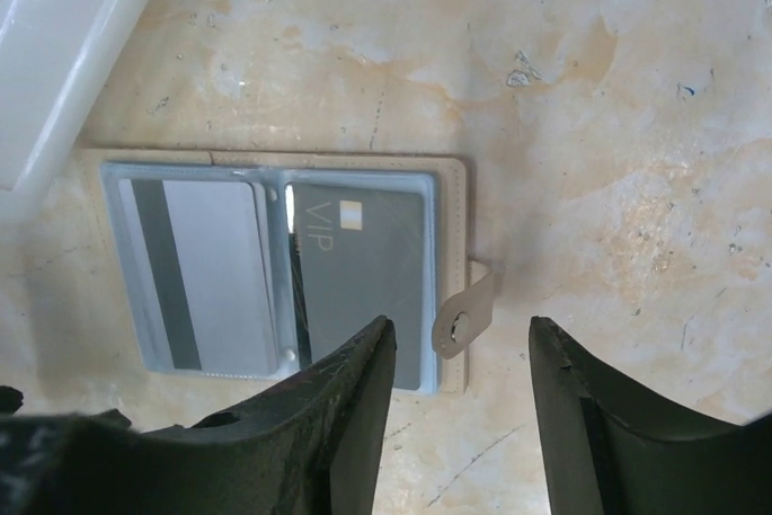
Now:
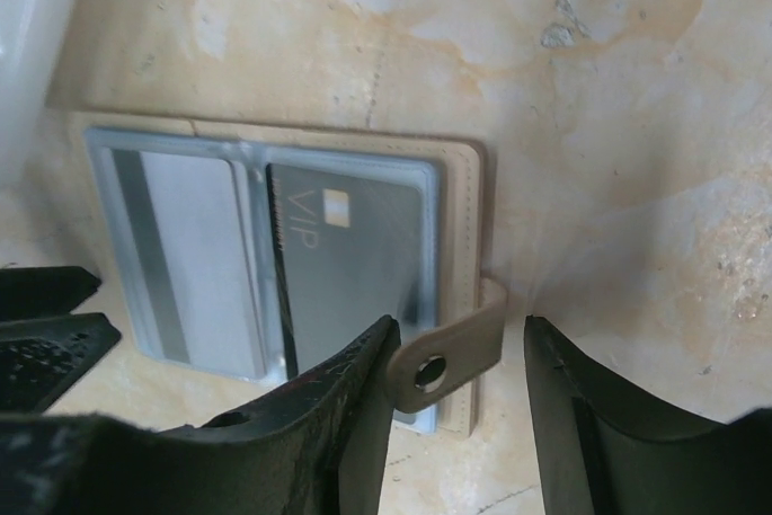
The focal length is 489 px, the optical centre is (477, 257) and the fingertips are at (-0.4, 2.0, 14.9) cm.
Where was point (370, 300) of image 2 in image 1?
[378, 290]
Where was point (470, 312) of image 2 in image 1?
[462, 288]
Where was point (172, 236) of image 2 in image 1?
[190, 253]
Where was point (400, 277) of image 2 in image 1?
[406, 268]
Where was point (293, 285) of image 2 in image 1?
[307, 285]
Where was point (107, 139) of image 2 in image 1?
[124, 171]
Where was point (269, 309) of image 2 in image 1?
[283, 309]
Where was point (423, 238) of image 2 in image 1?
[425, 233]
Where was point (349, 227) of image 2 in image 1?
[362, 229]
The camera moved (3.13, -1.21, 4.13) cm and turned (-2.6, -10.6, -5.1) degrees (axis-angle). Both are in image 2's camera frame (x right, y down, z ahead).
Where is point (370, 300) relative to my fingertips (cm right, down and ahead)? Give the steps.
Match in image 1: (378, 290)
Lens distortion: small
Corrected for the turn = (378, 290) rotated by (2.6, 10.6, 5.1) degrees = (468, 263)
Parallax in x = 468 − 370 = 98 px
Pixels from centre = 468 − 477 = -9 px
Depth = (focal length × move right − pixels from centre × move ahead) ÷ parallax = (489 × 3.13 − (-9) × 4.13) ÷ 98 = (1530.57 − (-37.17)) ÷ 98 = 1567.74 ÷ 98 = 16.0 cm
Right of the camera = (x − centre x) × depth ÷ focal length = (370 − 477) × 16.0 ÷ 489 = -3.5 cm
Down from the camera = (y − centre y) × depth ÷ focal length = (300 − 257) × 16.0 ÷ 489 = 1.4 cm
Offset = (right, down, depth) − fingertips = (-3.5, 1.4, 16.0) − (-0.4, 2.0, 14.9) = (-3.1, -0.6, 1.1) cm
If I closed now, would that point be between the fingertips? maybe
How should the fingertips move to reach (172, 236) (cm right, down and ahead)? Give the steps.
Match in image 1: (190, 253)
Lens distortion: small
Corrected for the turn = (190, 253) rotated by (2.6, 10.6, 5.1) degrees = (303, 212)
Parallax in x = 303 − 172 = 131 px
Pixels from centre = 303 − 477 = -174 px
Depth = (focal length × move right − pixels from centre × move ahead) ÷ parallax = (489 × 3.13 − (-174) × 4.13) ÷ 131 = (1530.57 − (-718.62)) ÷ 131 = 2249.19 ÷ 131 = 17.2 cm
Right of the camera = (x − centre x) × depth ÷ focal length = (172 − 477) × 17.2 ÷ 489 = -10.7 cm
Down from the camera = (y − centre y) × depth ÷ focal length = (236 − 257) × 17.2 ÷ 489 = -0.7 cm
Offset = (right, down, depth) − fingertips = (-10.7, -0.7, 17.2) − (-0.4, 2.0, 14.9) = (-10.3, -2.7, 2.3) cm
If I closed now, would that point be between the fingertips? no
